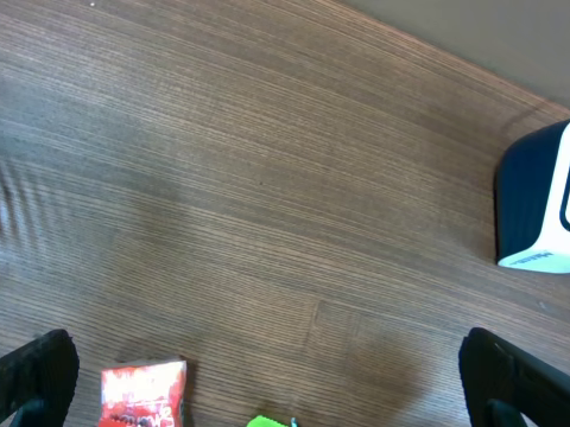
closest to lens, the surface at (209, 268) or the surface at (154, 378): the surface at (154, 378)
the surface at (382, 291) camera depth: 32.5 cm
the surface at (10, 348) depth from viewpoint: 24.5 cm
